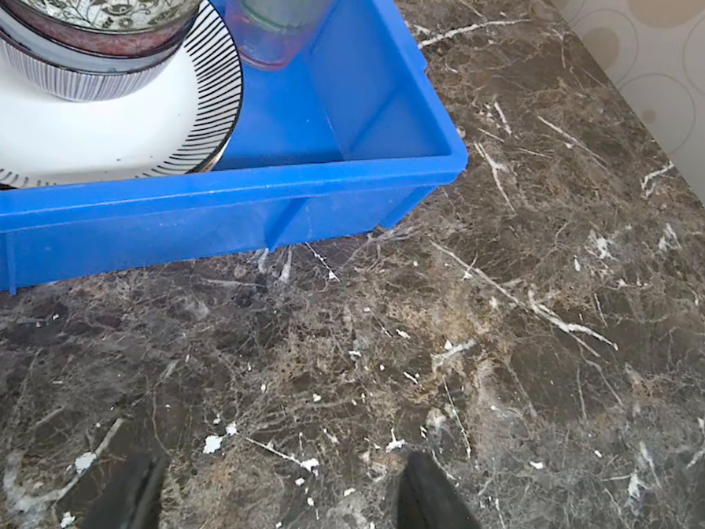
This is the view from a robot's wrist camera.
**how far behind the point at (145, 213), depth-wise, is the point at (647, 524), in millimetres?**
Depth difference is 189 mm.

**How far apart, point to point, are the point at (145, 213) and the point at (75, 269), in millimetres?**
Estimated: 79 mm.

**Compute the depth of the point at (90, 220) in camera coordinates. Report lengths in millimetres.**
About 225 mm.

